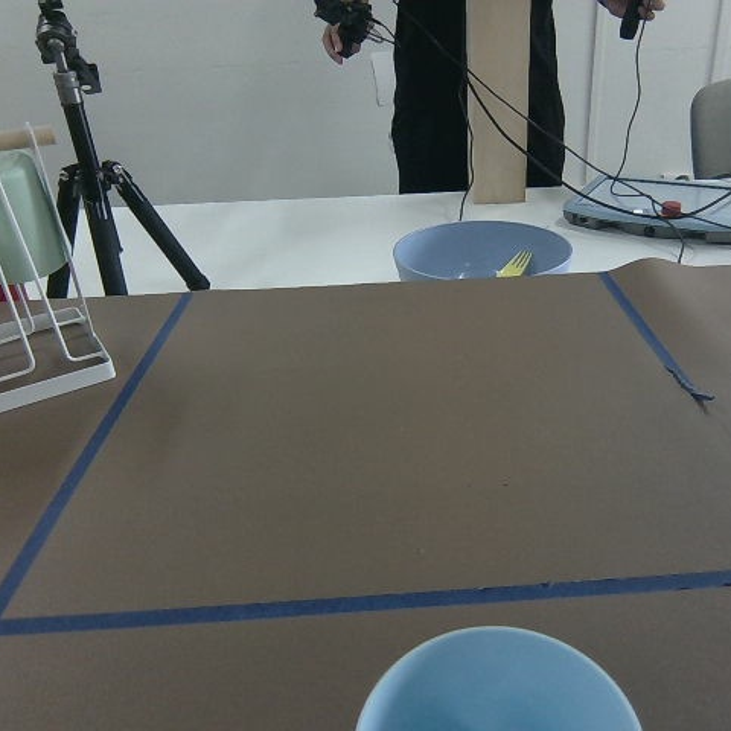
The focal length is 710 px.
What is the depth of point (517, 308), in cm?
62.5
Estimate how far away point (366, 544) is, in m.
0.372
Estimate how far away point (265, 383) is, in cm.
52.2
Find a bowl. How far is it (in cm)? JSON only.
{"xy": [465, 250], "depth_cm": 85.1}
